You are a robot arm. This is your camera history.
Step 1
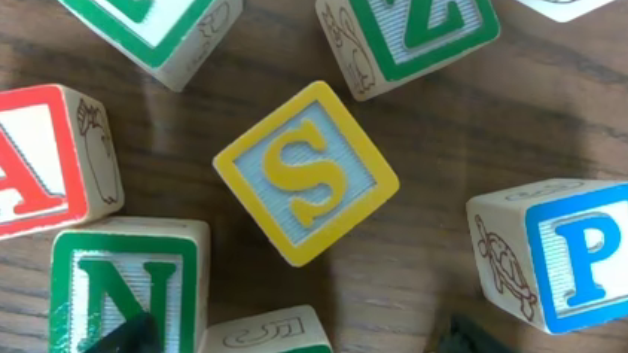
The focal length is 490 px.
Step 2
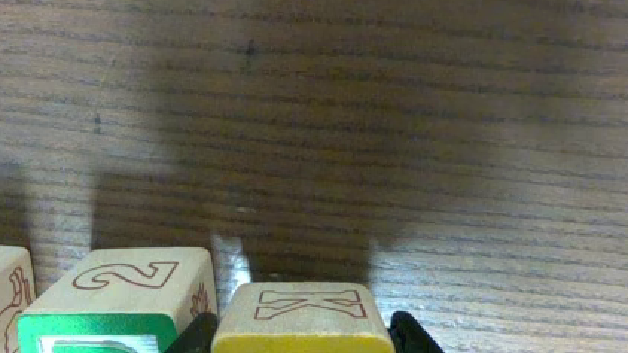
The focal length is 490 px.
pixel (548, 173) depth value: 10.9 cm.
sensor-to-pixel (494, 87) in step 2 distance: 10.5 cm.
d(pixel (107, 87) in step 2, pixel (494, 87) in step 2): 8.4 cm.
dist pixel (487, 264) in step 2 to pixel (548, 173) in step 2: 2.5 cm.
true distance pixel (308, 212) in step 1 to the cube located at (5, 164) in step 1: 6.3 cm.
